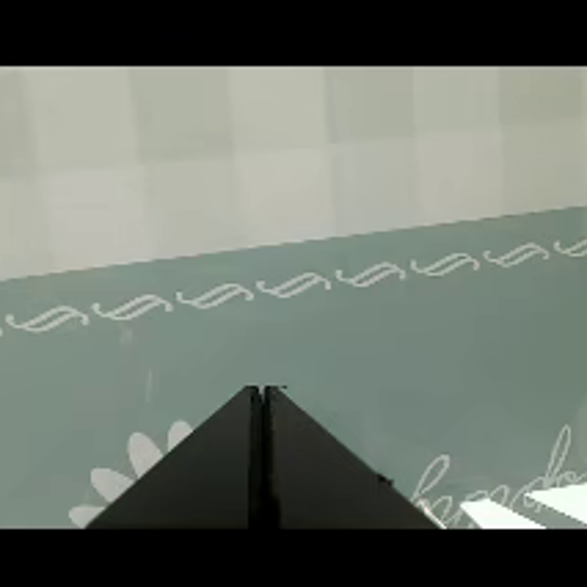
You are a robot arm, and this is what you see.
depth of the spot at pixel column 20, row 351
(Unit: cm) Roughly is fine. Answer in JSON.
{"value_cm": 27}

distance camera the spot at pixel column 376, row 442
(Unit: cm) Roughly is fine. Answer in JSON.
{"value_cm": 31}

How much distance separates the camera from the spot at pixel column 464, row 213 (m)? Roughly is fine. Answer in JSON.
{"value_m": 0.30}

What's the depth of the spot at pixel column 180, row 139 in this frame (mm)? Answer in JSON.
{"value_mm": 271}

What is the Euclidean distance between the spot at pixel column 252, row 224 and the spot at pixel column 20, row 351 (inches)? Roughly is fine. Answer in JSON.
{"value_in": 4}

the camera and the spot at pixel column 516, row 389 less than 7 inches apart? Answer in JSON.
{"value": false}

